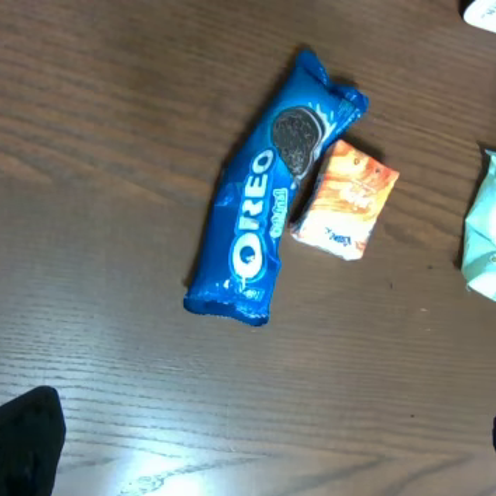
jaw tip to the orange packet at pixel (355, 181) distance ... 0.24 m
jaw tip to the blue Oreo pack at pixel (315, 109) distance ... 0.25 m
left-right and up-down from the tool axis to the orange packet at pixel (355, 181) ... 0.05 m to the right / 0.02 m down
